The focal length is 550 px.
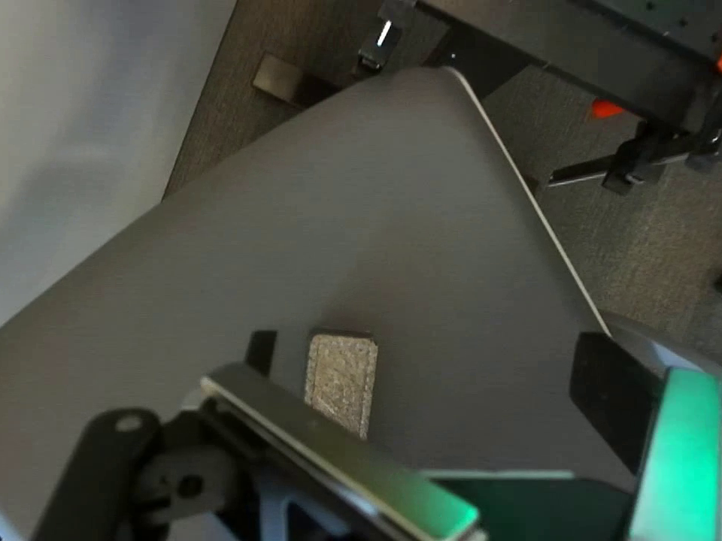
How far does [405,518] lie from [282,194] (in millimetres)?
365

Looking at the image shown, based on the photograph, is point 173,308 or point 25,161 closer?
point 173,308

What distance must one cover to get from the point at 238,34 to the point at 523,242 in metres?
1.001

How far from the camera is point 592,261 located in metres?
1.262

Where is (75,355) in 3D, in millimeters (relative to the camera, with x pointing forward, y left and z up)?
(406, 217, -65)

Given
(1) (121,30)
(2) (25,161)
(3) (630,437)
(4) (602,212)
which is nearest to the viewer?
(3) (630,437)

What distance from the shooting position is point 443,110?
0.422 m

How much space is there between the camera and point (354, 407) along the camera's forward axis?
0.419 m

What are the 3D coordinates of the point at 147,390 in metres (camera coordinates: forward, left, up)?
(0.406, 0.161, -0.091)

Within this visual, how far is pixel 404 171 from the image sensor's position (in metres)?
0.422

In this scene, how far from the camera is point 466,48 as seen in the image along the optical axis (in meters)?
0.429

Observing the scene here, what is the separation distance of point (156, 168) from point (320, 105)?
2.357 feet

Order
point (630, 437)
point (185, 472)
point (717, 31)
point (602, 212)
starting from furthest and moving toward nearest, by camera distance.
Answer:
point (602, 212), point (717, 31), point (630, 437), point (185, 472)

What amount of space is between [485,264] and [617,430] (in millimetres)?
288

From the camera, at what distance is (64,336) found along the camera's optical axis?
40.9 centimetres

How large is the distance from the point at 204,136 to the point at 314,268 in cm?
89.8

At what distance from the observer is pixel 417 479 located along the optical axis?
3.24 inches

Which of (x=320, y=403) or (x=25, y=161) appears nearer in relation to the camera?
(x=320, y=403)

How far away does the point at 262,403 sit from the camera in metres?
0.103

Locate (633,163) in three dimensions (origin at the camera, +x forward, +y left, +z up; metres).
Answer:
(0.442, -0.209, 0.083)

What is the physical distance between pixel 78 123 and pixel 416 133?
462 millimetres

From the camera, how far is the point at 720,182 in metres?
1.273

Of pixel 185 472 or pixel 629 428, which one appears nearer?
pixel 185 472
